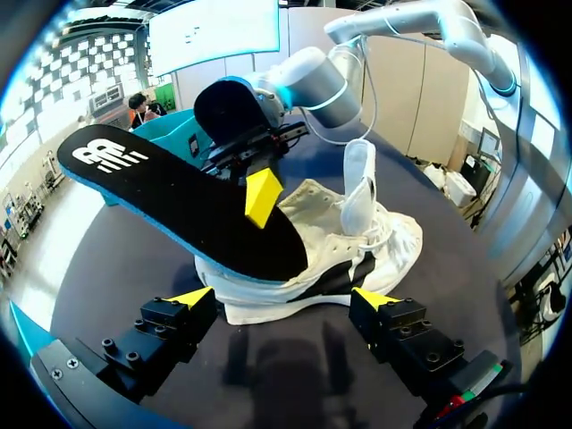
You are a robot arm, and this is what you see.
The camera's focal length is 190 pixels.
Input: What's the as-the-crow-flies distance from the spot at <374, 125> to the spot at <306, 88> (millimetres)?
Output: 2198
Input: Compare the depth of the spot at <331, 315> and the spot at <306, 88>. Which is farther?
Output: spot at <306, 88>
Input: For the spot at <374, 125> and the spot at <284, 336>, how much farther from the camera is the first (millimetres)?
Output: 1728
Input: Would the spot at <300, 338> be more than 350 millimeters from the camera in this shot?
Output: No
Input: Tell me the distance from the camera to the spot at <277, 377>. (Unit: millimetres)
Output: 144
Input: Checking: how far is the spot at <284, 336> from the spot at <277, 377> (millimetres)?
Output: 50
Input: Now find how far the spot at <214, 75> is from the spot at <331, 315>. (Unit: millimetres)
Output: 2126
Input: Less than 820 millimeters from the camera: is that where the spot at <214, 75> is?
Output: No
